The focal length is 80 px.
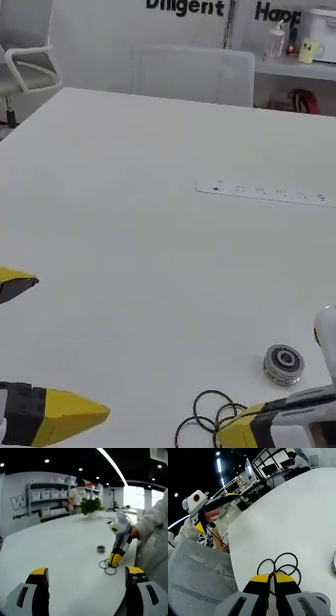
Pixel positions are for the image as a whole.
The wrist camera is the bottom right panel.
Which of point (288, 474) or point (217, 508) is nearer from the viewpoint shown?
point (217, 508)

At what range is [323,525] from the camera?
0.351ft

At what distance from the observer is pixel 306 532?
126 millimetres

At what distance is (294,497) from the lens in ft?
0.82

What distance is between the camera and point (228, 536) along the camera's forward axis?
1.272 feet

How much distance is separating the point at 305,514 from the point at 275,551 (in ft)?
0.38

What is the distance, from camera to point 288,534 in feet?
0.51

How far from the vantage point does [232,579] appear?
0.18 m

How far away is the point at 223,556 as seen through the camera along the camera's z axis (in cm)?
25.6

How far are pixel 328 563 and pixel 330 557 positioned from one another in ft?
0.03

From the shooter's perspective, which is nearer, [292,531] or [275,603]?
[275,603]

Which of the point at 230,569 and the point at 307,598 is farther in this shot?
the point at 230,569

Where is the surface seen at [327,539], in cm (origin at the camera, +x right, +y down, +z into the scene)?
(12.1, 1.1, 8.6)

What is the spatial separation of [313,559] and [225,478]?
532.8 centimetres

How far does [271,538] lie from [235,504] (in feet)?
12.47

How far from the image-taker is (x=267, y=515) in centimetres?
27.5

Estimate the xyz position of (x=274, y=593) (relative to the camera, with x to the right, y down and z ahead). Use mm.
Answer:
(28, 95, 92)
